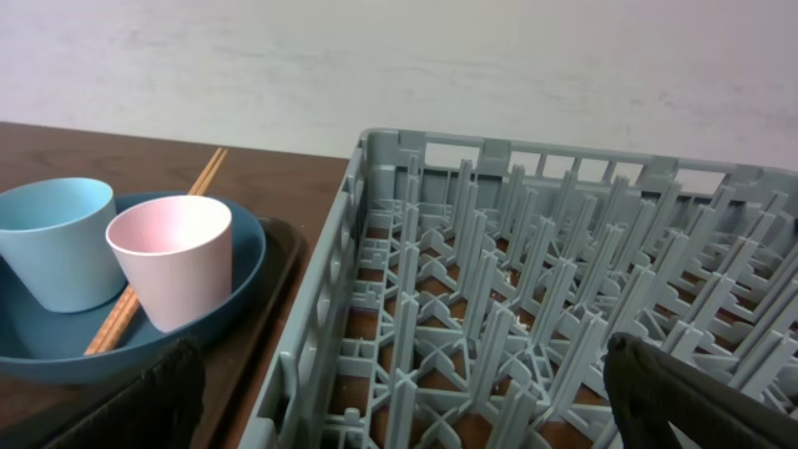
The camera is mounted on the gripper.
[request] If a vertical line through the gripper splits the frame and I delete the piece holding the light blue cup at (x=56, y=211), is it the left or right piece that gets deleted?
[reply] left
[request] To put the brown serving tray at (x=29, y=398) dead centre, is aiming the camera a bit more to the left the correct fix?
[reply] yes
